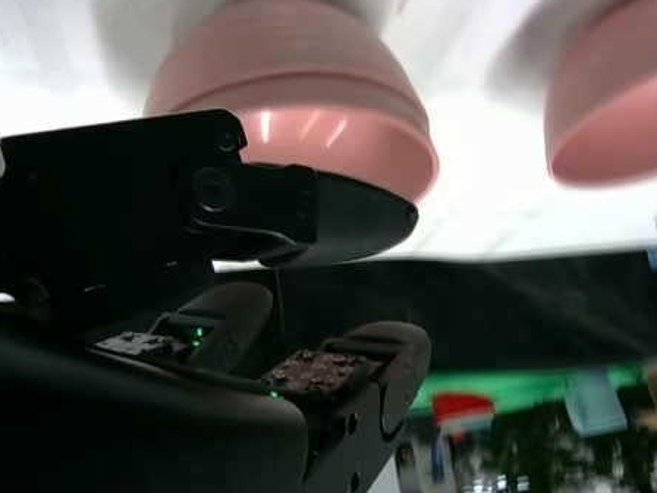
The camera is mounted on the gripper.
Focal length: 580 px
Q1. please estimate depth for the point at (62, 22)
Reply in plain English.
A1. Close to 23.1 centimeters.

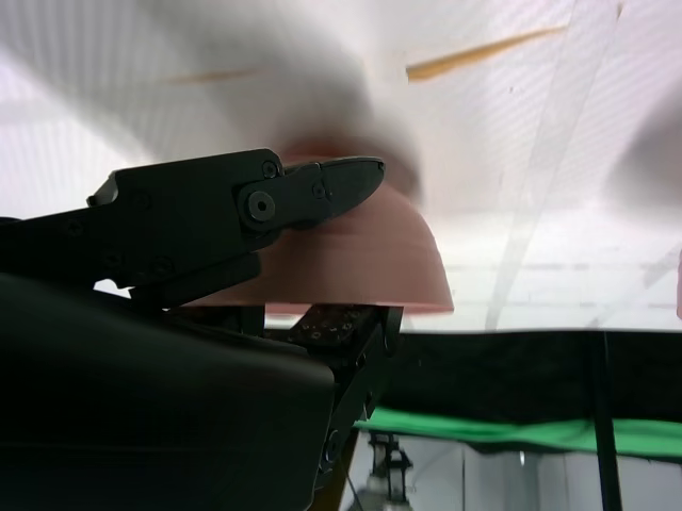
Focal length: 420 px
Q2. please estimate depth for the point at (575, 473)
Reply in plain English.
A2. Close to 127.6 centimeters.

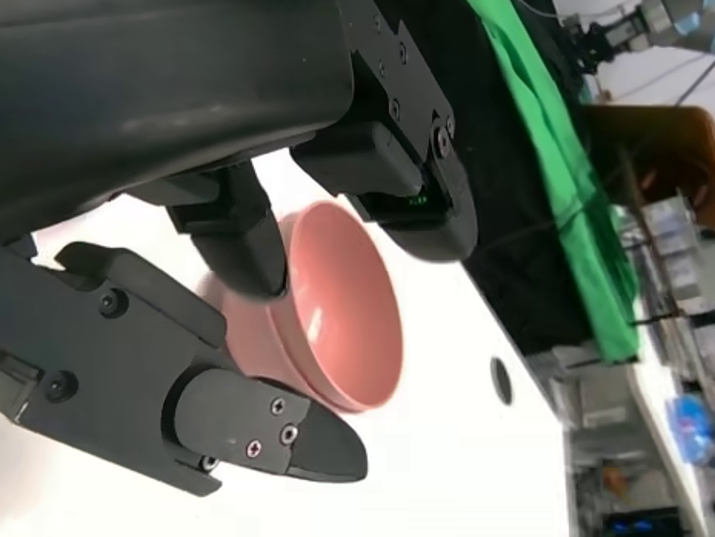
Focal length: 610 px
Q3. please estimate depth for the point at (672, 431)
Reply in plain English.
A3. Close to 131.6 centimeters.

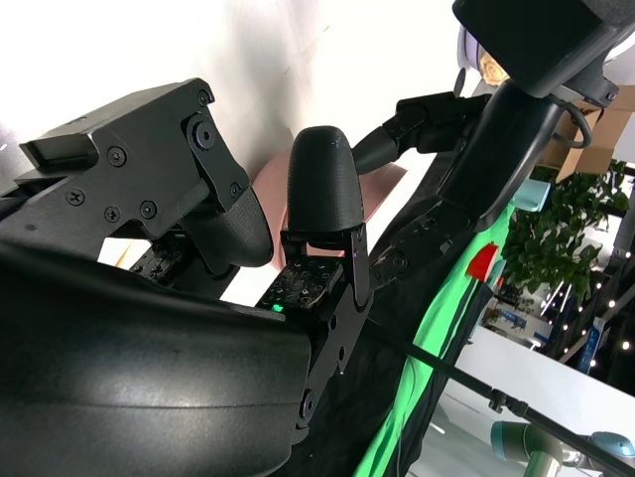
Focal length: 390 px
Q4. please estimate depth for the point at (409, 91)
Reply in plain English.
A4. Close to 51.7 centimeters.

